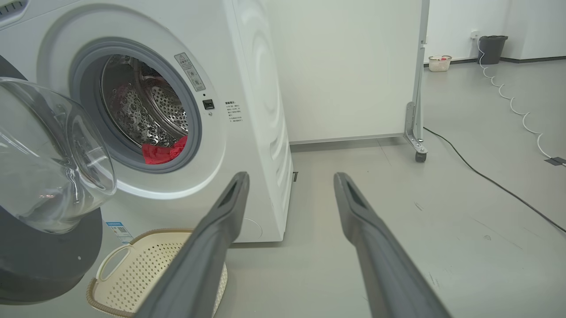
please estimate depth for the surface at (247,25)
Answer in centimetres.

~46.4 cm.

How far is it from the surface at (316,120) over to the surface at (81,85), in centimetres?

~81.8 cm.

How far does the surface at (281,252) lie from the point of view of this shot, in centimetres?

~61.7 cm.

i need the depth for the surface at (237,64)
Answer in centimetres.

~41.0 cm.

